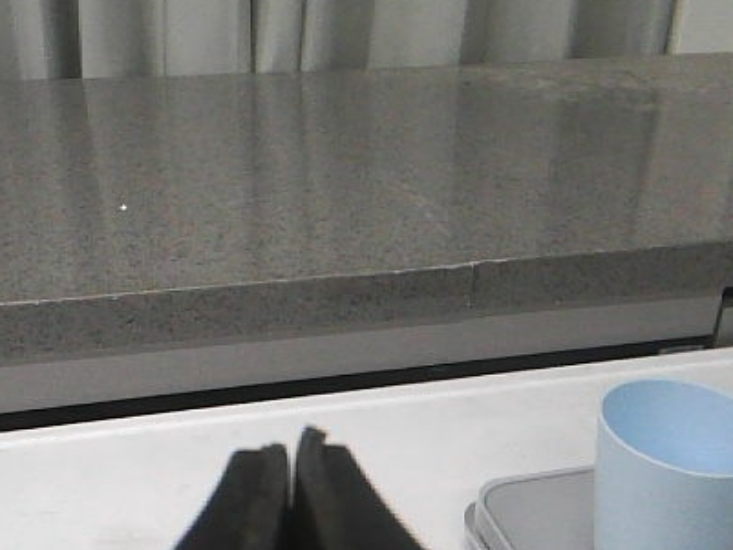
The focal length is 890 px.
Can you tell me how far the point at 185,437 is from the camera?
0.588m

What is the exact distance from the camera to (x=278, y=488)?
0.108m

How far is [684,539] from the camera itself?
40.3cm

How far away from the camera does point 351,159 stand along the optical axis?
834mm

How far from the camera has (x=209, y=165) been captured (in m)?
0.804

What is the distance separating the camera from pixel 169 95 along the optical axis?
1.041 m

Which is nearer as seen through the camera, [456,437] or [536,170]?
[456,437]

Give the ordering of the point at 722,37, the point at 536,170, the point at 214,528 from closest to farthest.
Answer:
the point at 214,528
the point at 536,170
the point at 722,37

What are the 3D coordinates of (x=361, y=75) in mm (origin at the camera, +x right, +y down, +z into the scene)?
(-8, -255, 1158)

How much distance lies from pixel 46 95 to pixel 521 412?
0.681 m

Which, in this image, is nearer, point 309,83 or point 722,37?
point 309,83

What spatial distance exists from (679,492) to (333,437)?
260 mm

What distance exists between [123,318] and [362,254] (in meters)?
0.172

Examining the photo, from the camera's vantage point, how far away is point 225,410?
2.030 feet

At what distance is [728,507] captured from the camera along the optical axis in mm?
392

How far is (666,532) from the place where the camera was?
0.403 metres

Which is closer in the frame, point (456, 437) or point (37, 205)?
point (456, 437)

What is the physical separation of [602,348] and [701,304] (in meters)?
0.083

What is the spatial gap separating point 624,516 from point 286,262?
0.291 metres

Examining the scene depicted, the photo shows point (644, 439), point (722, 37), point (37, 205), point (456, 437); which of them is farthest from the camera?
point (722, 37)

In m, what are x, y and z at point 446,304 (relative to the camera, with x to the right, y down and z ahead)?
(0.056, 0.021, 0.637)

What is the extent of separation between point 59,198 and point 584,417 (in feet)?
1.435

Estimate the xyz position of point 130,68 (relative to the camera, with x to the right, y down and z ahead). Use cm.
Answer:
(-30.3, -26.6, 114.0)
